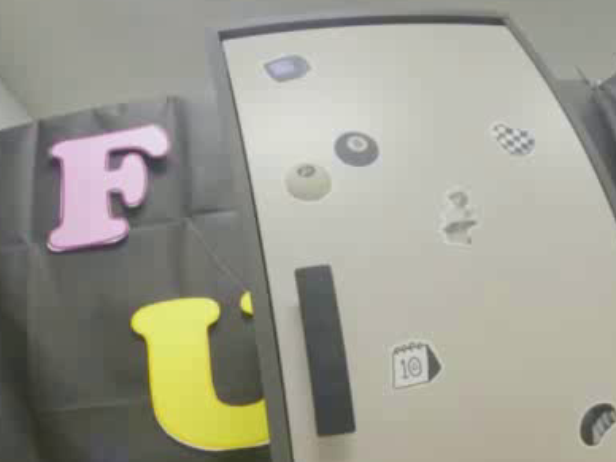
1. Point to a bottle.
I'd need a view that shows the bottle, and this one doesn't.
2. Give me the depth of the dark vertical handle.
about 16.7 inches
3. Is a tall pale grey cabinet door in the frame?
yes
